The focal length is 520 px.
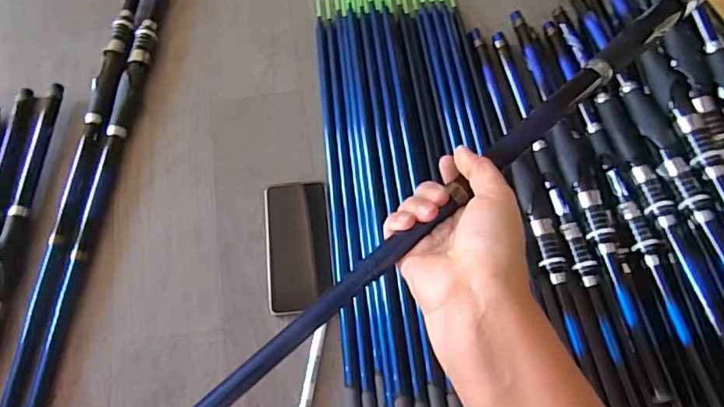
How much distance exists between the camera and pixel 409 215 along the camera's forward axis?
34.7 cm

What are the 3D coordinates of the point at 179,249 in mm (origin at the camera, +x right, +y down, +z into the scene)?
(-215, 54, 606)

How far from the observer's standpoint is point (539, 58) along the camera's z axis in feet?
2.351

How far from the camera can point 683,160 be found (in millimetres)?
566

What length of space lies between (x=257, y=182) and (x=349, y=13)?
28.3 cm

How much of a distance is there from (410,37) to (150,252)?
448 millimetres

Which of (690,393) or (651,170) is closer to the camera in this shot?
(690,393)

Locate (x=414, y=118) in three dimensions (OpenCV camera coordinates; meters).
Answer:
(0.065, -0.105, 0.655)

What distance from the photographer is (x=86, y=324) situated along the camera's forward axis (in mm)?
561

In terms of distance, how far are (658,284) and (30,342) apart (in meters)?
0.669

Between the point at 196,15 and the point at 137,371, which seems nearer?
the point at 137,371

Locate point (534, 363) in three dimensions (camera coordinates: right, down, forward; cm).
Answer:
(9.1, 8.5, 27.8)

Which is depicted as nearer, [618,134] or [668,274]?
[668,274]

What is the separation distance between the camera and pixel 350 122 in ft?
2.203

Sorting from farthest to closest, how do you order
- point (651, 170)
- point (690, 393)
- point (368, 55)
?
1. point (368, 55)
2. point (651, 170)
3. point (690, 393)

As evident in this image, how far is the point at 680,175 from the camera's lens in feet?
1.846

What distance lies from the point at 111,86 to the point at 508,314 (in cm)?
61.0

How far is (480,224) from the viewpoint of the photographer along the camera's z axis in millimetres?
299

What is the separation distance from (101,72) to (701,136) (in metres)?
0.723

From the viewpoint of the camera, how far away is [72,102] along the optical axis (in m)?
0.676

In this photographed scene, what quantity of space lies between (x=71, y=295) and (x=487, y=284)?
0.490 m

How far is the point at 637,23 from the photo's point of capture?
1.491 ft

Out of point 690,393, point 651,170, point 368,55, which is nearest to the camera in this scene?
point 690,393
